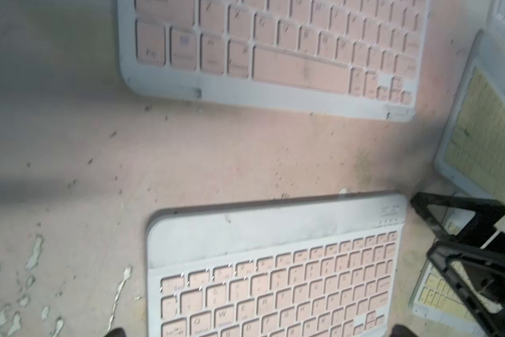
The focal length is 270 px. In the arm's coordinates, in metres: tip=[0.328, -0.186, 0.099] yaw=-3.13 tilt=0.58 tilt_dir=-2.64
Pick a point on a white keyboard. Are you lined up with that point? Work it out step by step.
White keyboard: at (270, 280)
Spot straight below the gripper: (191, 238)
Offset right in the picture ≈ 0.059 m
Offset up in the picture ≈ -0.046 m
Picture right, in the arm's axes = (cos(yaw), sin(yaw)) = (cos(-3.13), sin(-3.13)) = (-1.000, -0.012)
Picture up, in the arm's axes = (-sin(yaw), cos(yaw)) = (0.012, -1.000)
Move = offset right · picture right + offset up · picture up = 0.059 · (-1.000, -0.012) + (-0.046) · (0.012, -1.000) = (-0.060, 0.045) m
Target = tip + move = (0.328, -0.186) + (-0.060, 0.045) = (0.268, -0.141) m
Length of the move = √((-0.060)² + 0.045²) = 0.075 m
Lined up (within 0.02 m)? 0.075 ≥ 0.02, so no
